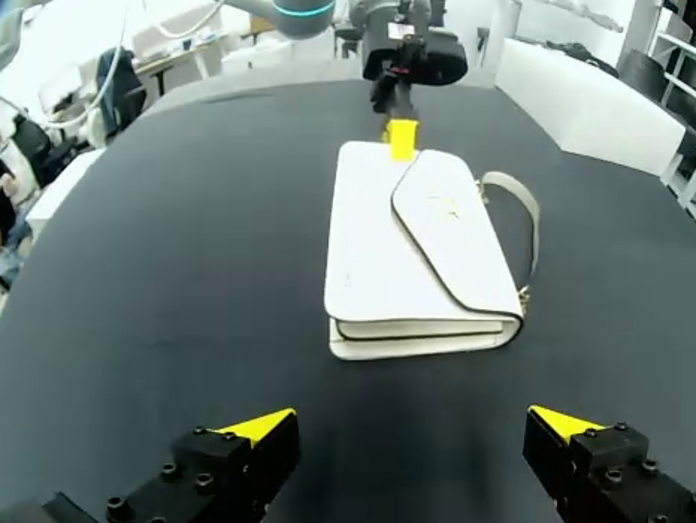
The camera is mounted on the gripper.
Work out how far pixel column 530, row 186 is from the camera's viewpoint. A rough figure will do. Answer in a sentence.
Relative to the camera, pixel column 530, row 186 sits at a depth of 36 centimeters.
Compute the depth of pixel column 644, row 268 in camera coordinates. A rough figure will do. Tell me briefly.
The depth at pixel column 644, row 268 is 26 centimeters.
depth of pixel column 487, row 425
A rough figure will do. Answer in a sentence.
In camera coordinates, pixel column 487, row 425 has a depth of 18 centimeters.
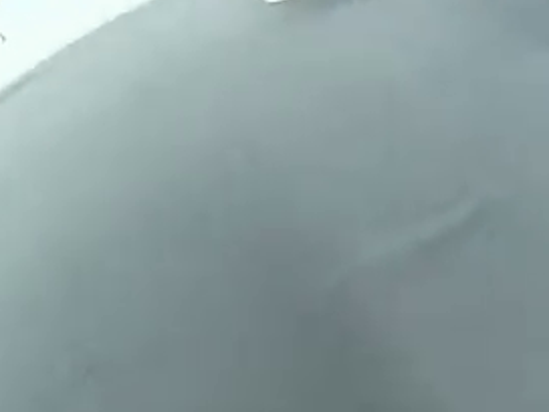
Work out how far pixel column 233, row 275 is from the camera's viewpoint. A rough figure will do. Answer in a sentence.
Relative to the camera, pixel column 233, row 275 sits at a depth of 31 centimeters.
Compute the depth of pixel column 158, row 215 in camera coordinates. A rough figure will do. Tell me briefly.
The depth at pixel column 158, row 215 is 37 centimeters.
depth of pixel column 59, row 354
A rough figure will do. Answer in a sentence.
In camera coordinates, pixel column 59, row 354 has a depth of 31 centimeters.
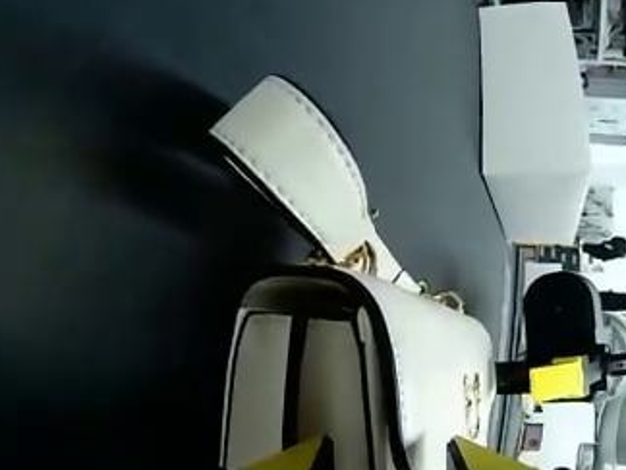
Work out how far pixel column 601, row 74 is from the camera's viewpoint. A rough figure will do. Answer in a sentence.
Relative to the camera, pixel column 601, row 74 sits at a depth of 373 centimeters.
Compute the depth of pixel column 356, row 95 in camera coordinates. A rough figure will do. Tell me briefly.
The depth at pixel column 356, row 95 is 21 centimeters.
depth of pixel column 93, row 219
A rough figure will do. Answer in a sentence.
In camera coordinates, pixel column 93, row 219 has a depth of 9 centimeters.
